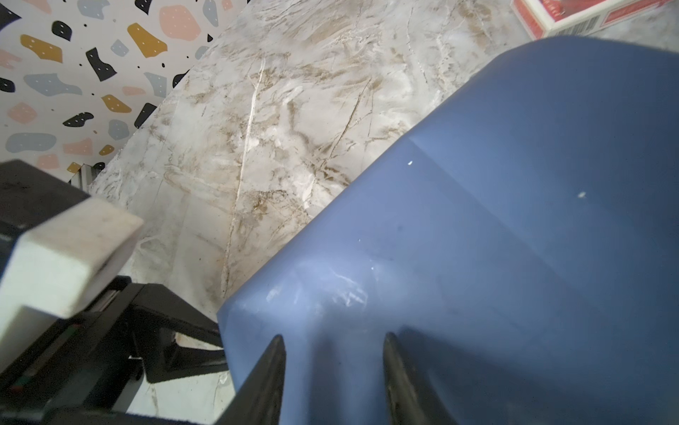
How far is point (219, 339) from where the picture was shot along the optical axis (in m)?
0.152

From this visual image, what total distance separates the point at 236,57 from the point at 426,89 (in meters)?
0.306

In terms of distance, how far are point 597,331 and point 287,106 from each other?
0.294 metres

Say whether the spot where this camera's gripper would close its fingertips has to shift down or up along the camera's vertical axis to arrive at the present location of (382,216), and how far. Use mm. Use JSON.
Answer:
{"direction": "up", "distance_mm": 47}

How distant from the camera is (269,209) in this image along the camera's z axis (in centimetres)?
24.5

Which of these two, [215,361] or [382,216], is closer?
[382,216]

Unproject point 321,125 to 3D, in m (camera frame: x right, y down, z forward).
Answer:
(-0.013, -0.084, 0.253)

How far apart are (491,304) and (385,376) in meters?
0.046

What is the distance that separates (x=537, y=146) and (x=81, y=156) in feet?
2.230

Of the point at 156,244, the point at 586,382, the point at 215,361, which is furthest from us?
the point at 156,244

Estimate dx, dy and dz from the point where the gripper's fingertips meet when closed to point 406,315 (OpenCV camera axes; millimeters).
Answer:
(30, -11, 2)

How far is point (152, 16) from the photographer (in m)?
0.404

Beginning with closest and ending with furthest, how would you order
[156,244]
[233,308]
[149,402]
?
[233,308] < [149,402] < [156,244]

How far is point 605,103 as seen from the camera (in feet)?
0.291

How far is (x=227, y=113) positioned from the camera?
0.331 metres

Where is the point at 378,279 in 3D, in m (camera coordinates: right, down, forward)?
(0.019, 0.028, 0.104)

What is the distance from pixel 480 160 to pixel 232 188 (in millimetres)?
251

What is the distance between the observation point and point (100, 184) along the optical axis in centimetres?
41.8

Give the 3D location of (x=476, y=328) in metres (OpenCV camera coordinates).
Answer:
(0.051, 0.040, 0.085)

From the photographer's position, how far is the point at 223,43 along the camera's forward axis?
1.314 feet

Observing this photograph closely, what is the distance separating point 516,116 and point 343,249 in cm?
9.3

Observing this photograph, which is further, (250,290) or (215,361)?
(215,361)

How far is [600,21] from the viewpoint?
16.9 centimetres

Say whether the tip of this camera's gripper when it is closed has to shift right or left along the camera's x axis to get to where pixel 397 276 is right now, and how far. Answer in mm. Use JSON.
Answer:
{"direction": "right", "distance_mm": 28}

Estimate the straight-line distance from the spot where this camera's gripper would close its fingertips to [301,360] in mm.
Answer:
23

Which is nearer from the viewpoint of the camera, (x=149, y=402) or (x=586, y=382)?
(x=586, y=382)

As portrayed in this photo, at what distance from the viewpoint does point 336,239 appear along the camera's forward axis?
11.8cm
